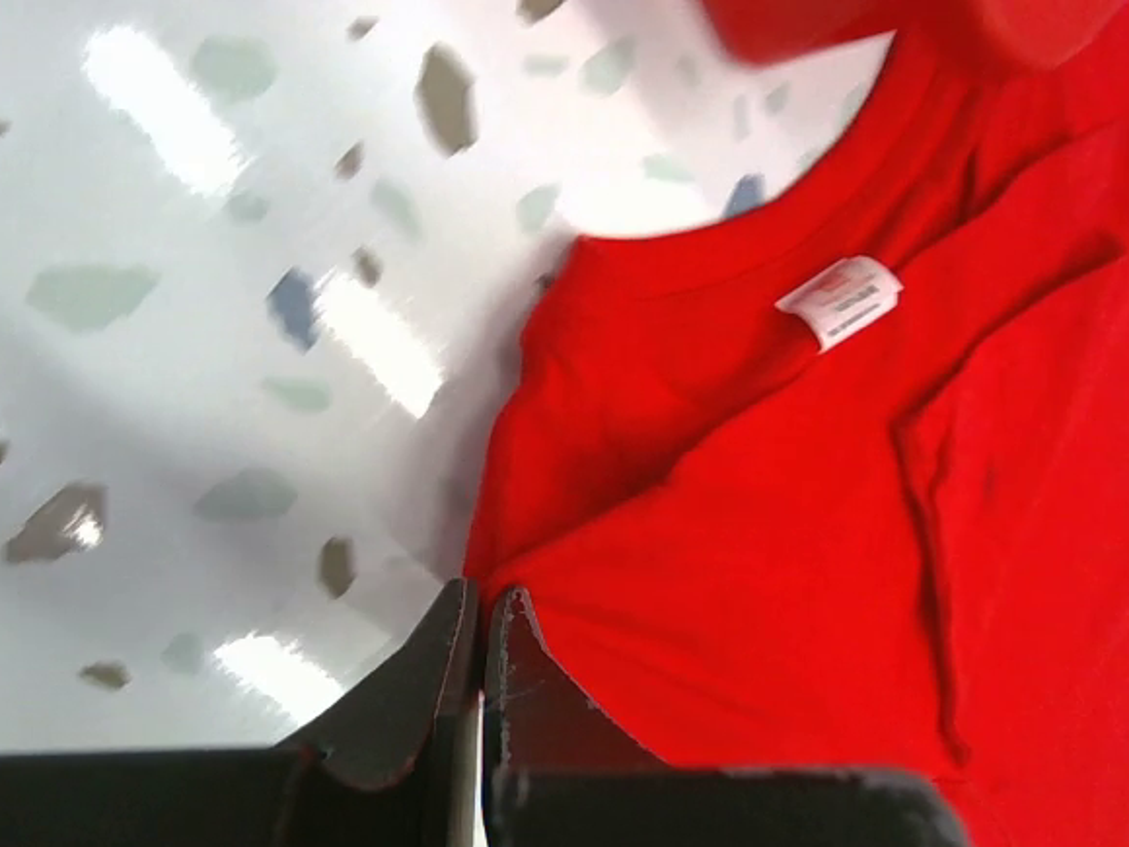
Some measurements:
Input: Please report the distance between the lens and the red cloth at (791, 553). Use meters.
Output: 0.225 meters
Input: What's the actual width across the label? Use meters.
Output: 0.019 meters
